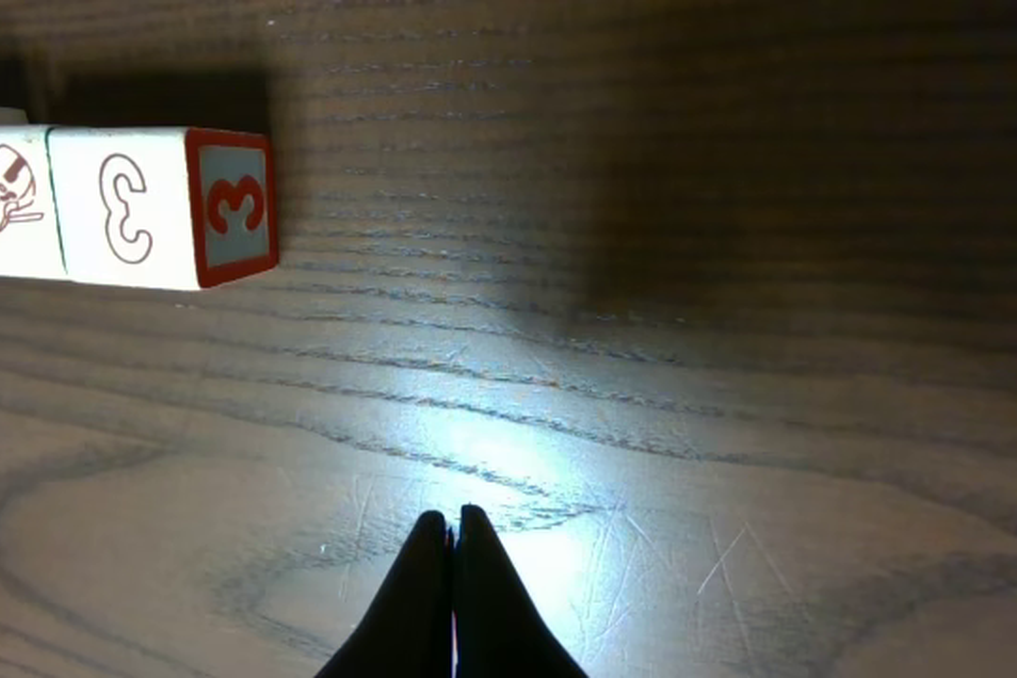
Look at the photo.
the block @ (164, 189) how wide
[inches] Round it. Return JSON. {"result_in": 1}
